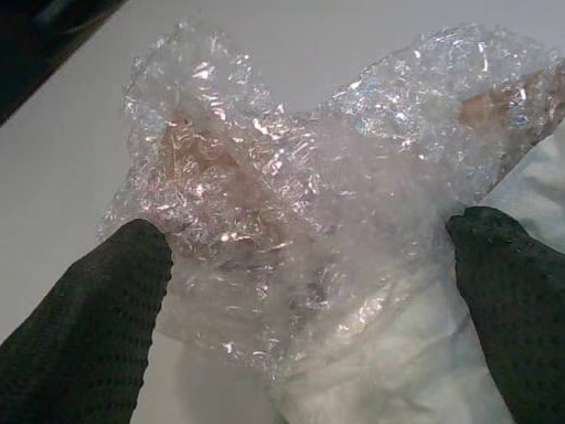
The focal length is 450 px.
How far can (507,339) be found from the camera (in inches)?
3.12

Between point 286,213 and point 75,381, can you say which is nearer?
point 75,381

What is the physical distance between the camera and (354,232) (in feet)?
0.331

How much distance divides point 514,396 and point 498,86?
0.070 meters

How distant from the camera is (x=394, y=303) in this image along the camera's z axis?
0.099 m

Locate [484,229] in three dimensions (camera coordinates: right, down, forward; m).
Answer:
(0.039, 0.003, 0.087)

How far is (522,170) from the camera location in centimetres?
10.3

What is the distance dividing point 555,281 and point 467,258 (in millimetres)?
22

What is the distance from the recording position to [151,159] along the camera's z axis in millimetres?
111

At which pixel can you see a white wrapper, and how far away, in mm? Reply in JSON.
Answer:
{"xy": [403, 383], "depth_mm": 93}

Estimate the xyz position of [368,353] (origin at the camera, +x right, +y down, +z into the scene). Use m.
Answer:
(0.018, 0.031, 0.097)

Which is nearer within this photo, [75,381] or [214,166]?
[75,381]

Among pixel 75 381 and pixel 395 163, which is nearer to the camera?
pixel 75 381

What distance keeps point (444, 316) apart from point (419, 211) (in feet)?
0.076

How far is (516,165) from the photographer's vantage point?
104 mm

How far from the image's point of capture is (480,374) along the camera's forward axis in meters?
0.087

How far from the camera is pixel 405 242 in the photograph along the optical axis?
3.97 inches
